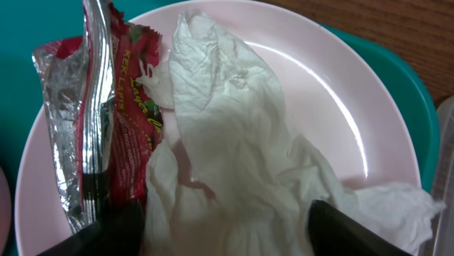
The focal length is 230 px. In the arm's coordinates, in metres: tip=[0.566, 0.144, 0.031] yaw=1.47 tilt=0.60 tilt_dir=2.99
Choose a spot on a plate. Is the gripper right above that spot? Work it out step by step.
Plate: at (342, 111)
Going straight down, the gripper lands at: (223, 207)
Offset right in the picture ≈ 0.063 m
Offset up in the picture ≈ 0.049 m
Picture right, in the arm's axes = (cos(yaw), sin(yaw)) = (cos(1.47), sin(1.47)) = (0.101, 0.995)
Picture up, in the arm's axes = (-sin(yaw), cos(yaw)) = (-0.995, 0.101)
Move = offset right × picture right + offset up × picture up = 0.063 × (0.101, 0.995) + 0.049 × (-0.995, 0.101) = (-0.042, 0.068) m
Target = tip + move = (0.566, 0.144) + (-0.042, 0.068) = (0.524, 0.212) m
Length of the move = √((-0.042)² + 0.068²) = 0.080 m
Lined up (within 0.02 m)? 0.080 ≥ 0.02, so no
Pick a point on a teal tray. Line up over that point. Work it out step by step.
Teal tray: at (35, 29)
Going straight down, the gripper lands at: (223, 207)
Offset right in the picture ≈ -0.119 m
Offset up in the picture ≈ 0.102 m
Picture right, in the arm's axes = (cos(yaw), sin(yaw)) = (cos(1.47), sin(1.47)) = (0.101, 0.995)
Picture up, in the arm's axes = (-sin(yaw), cos(yaw)) = (-0.995, 0.101)
Move = offset right × picture right + offset up × picture up = -0.119 × (0.101, 0.995) + 0.102 × (-0.995, 0.101) = (-0.114, -0.108) m
Target = tip + move = (0.566, 0.144) + (-0.114, -0.108) = (0.452, 0.036) m
Length of the move = √((-0.114)² + (-0.108)²) = 0.157 m
Lined up to begin with (within 0.02 m)? 0.157 ≥ 0.02, so no
